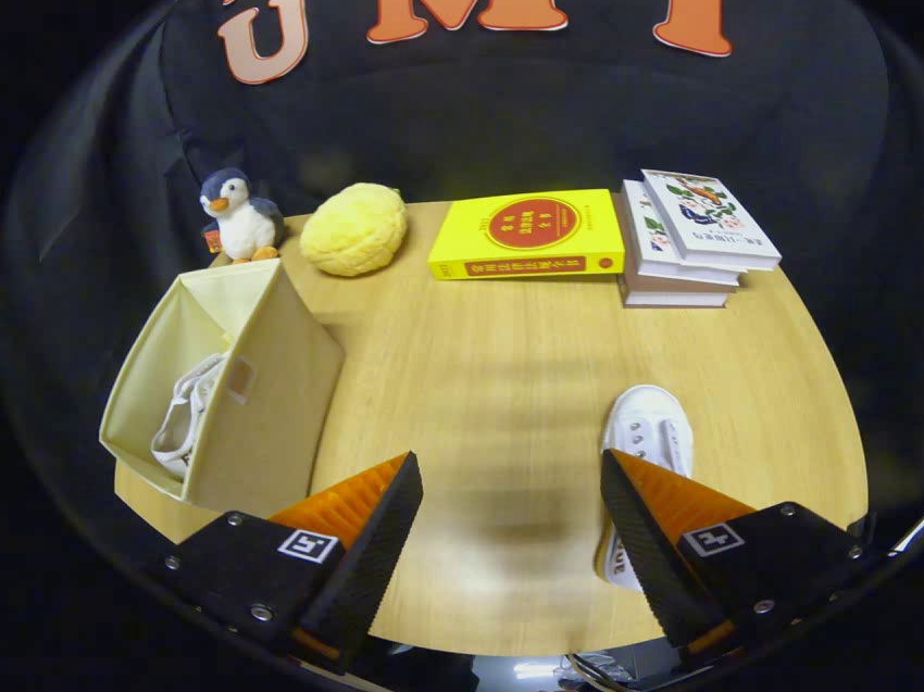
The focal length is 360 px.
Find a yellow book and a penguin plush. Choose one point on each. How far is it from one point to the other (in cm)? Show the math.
Yellow book: at (546, 231), depth ≈ 46.4 cm
Penguin plush: at (247, 215), depth ≈ 50.1 cm
Difference across the image ≈ 53.4 cm
Depth difference = 50.1 - 46.4 = 3.7 cm
Total distance = sqrt(difference across the image^2 + depth difference^2) = sqrt(53.4^2 + 3.7^2) = 53.5 cm
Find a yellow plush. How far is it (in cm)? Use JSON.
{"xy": [358, 226], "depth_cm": 44.5}
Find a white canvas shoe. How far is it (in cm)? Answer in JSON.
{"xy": [648, 432], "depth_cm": 27.3}
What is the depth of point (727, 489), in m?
0.258
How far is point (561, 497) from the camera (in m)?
0.282
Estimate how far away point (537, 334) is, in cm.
42.2
